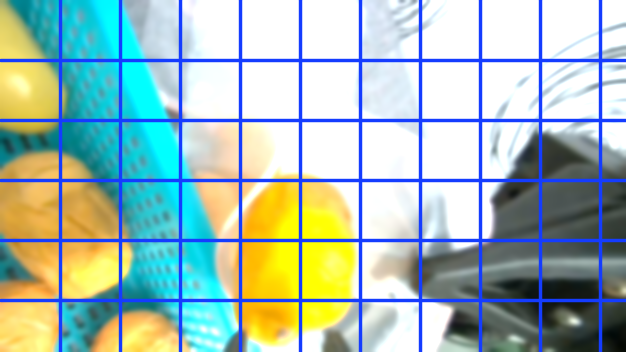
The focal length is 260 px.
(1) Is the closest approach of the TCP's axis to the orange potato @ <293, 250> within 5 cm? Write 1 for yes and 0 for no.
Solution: 1
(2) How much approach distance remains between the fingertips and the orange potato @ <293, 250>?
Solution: 2.5 cm
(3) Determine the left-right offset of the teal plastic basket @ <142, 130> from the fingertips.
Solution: 7.3 cm to the left
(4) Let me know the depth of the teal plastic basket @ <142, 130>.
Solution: 13.1 cm
